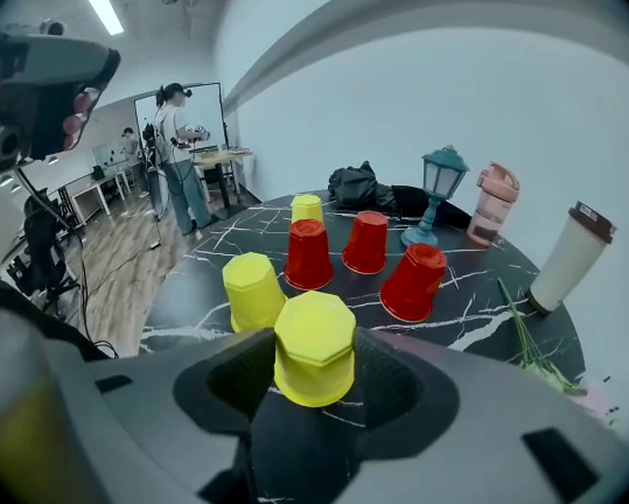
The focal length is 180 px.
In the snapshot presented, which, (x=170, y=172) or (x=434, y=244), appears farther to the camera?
(x=170, y=172)

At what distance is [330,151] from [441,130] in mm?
587

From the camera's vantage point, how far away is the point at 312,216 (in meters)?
0.295

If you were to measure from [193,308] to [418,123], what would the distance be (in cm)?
78.1

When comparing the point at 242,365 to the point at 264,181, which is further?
the point at 264,181

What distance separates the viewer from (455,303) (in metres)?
0.210

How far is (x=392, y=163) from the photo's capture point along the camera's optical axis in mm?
622

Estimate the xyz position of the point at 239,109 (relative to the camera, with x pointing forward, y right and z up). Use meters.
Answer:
(1.840, -1.004, 1.906)

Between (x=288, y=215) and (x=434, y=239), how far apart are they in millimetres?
328

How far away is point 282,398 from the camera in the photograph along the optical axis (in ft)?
0.440

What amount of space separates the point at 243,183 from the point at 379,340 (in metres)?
3.184

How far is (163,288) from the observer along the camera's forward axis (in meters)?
0.226

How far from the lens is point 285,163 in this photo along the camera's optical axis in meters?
1.350

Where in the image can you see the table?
(479,300)

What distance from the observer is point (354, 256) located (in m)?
0.264

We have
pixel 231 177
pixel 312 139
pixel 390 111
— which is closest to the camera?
pixel 390 111

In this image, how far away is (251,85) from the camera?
53.63 inches

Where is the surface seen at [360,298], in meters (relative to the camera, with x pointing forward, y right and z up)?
(0.228, 0.061, -0.062)
